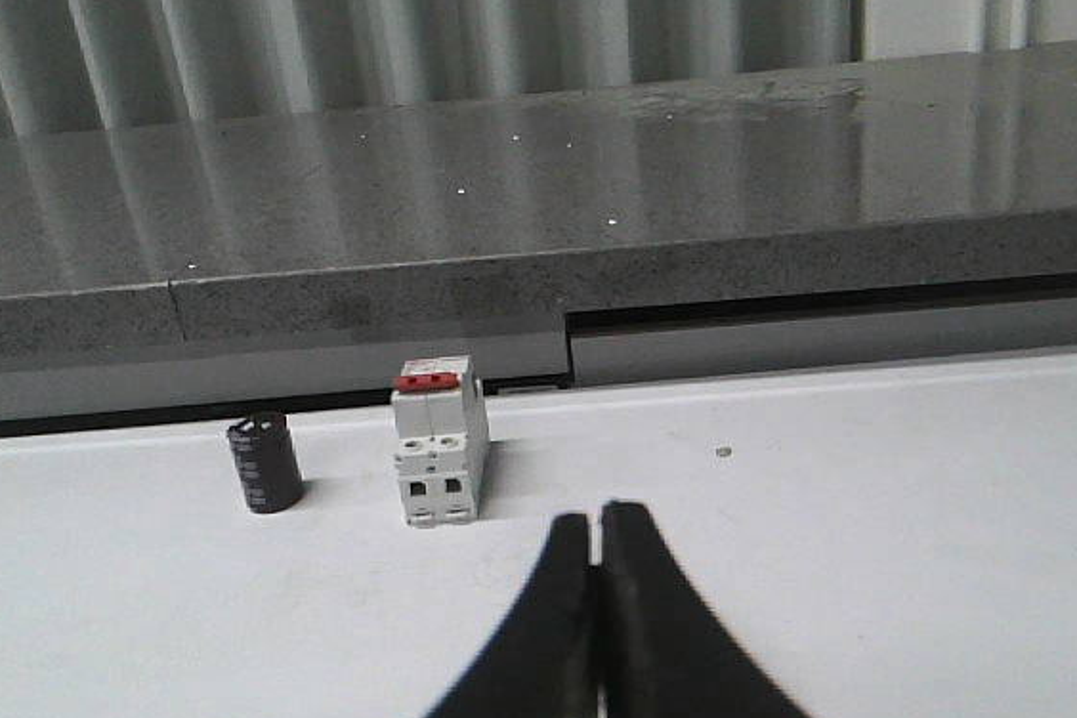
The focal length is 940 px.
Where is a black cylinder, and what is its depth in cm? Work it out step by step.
Pixel: (260, 440)
Endpoints: (253, 414), (278, 510)
Size in pixels = sqrt((278 - 253)^2 + (510 - 414)^2) = 99 px
Real size ≈ 5.3 cm
Distance = focal length * real size / size in pixels = 940 * 5.3 / 99 = 50.3 cm
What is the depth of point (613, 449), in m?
0.53
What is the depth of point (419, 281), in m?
0.56
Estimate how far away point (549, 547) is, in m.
0.10
